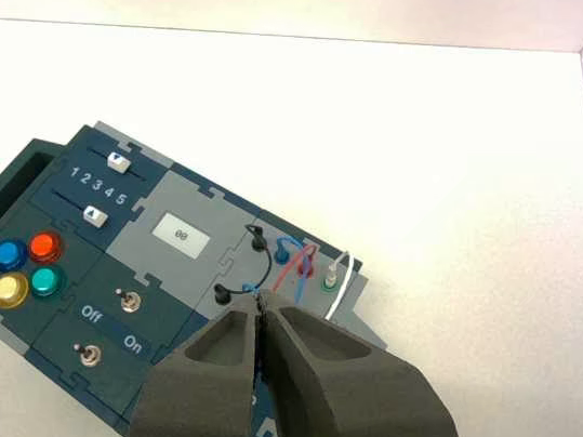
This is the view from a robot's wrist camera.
Q1. So is the spot at <161, 212> further from the camera than 0.3 m, would you say?
A1. yep

Q2. Depth reading at the spot at <494, 293>?
A2. Roughly 0.480 m.

Q3. depth from camera for the spot at <23, 420>
A3. Roughly 0.406 m.

Q4. Distance of the spot at <177, 323> from the lens?
A4. Roughly 0.370 m from the viewpoint.

Q5. Report the depth value at the spot at <78, 427>.
A5. About 0.406 m.

Q6. I'm wondering how far the spot at <161, 212> is from the spot at <261, 173>.
A6. Looks like 0.149 m.

Q7. How far does the spot at <16, 160> lie from the point of view of this shot?
A7. That's 0.433 m.

